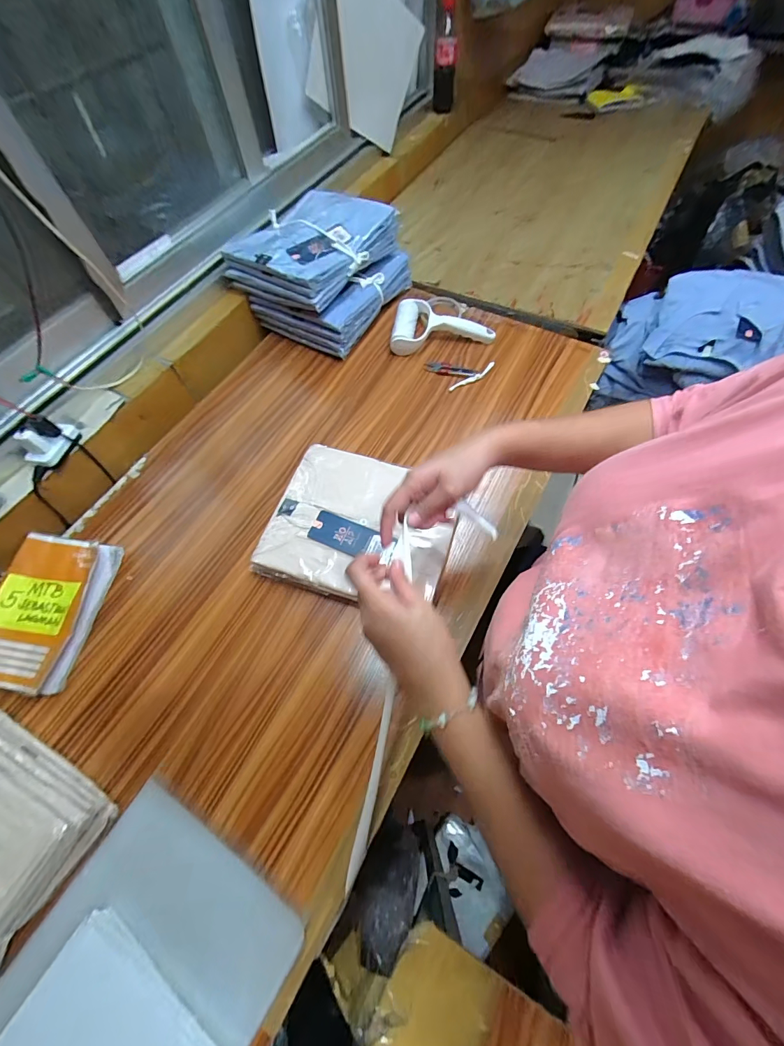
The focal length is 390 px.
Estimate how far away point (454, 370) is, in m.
0.710
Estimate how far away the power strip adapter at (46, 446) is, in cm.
55.2
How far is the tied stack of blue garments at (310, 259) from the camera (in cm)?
70.3
